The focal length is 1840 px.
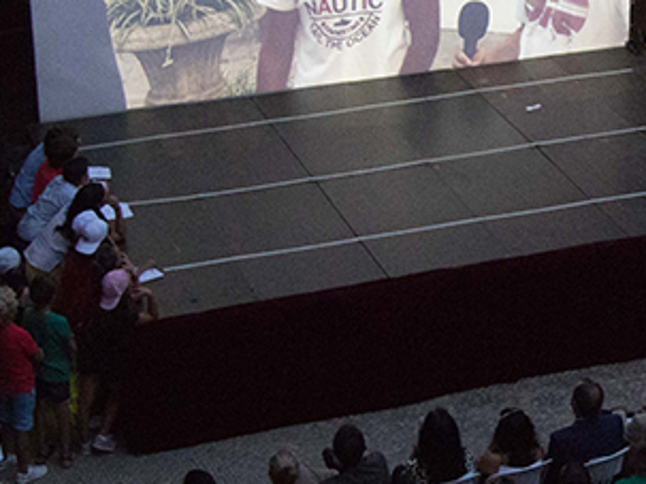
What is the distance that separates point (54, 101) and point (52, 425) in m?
3.47

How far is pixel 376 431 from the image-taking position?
36.7 ft

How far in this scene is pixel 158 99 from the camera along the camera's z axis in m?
13.9

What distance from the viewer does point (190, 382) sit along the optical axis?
10.8 metres

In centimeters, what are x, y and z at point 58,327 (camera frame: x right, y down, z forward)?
(-140, 46, 1021)

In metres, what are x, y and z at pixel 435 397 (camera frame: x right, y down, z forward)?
(0.71, 0.97, 11.53)

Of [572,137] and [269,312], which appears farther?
[572,137]

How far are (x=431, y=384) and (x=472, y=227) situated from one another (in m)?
1.09

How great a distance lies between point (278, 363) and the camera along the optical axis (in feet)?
36.2

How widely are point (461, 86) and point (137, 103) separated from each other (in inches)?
97.4

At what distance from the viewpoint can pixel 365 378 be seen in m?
11.3

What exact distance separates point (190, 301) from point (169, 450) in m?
0.90

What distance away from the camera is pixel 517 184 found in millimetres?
12508

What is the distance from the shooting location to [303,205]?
12245mm

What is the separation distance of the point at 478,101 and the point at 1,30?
589cm

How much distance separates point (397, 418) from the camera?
11.3 metres

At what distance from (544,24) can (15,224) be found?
4899 mm

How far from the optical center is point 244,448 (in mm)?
11021

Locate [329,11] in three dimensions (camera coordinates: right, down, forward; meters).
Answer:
(0.05, -1.74, 14.06)
